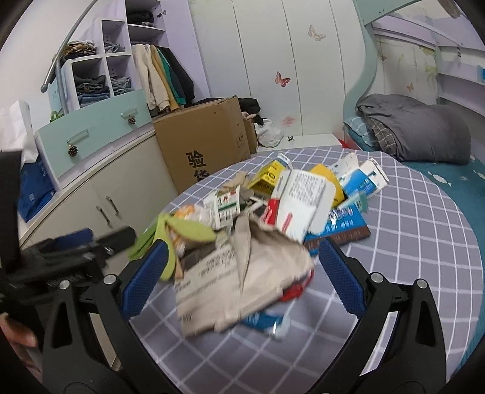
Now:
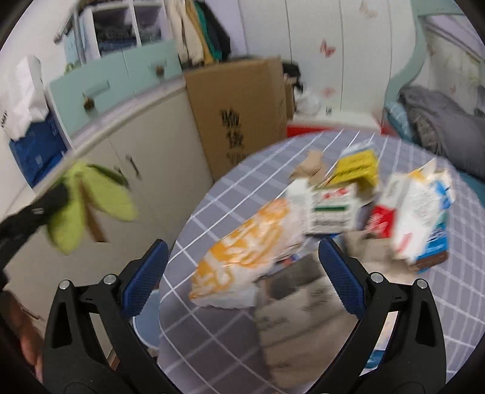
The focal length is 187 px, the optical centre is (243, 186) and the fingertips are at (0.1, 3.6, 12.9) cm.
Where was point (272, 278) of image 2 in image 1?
[186, 256]
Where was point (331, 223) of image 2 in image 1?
[228, 218]
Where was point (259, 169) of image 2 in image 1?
[199, 191]
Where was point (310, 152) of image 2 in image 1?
[240, 172]
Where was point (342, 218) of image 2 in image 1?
[232, 212]
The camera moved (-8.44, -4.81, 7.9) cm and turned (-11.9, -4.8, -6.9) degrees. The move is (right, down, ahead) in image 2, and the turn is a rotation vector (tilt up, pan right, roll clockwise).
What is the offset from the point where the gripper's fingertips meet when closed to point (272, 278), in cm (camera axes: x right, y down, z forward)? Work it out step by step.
Match in image 1: (186, 256)
Lens distortion: too large to triangulate
Depth by eye ≈ 15.0 cm
Right of the camera ≈ 2.5 cm
Down from the camera ≈ 8.1 cm
From the fingertips = (right, down, depth) - fingertips = (2.5, 8.1, 15.0) - (0.1, 3.6, 12.9) = (2.4, 4.5, 2.1) cm
Would the fingertips close on that exact spot? no
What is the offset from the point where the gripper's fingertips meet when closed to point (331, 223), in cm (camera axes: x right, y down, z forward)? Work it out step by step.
Match in image 1: (228, 218)
Lens distortion: too large to triangulate
Depth by eye ≈ 16.6 cm
Right of the camera ≈ 8.6 cm
Down from the camera ≈ 3.6 cm
From the fingertips = (right, down, depth) - fingertips = (8.6, 3.6, 16.6) - (0.1, 3.6, 12.9) = (8.5, 0.0, 3.7) cm
Would the fingertips close on that exact spot? no
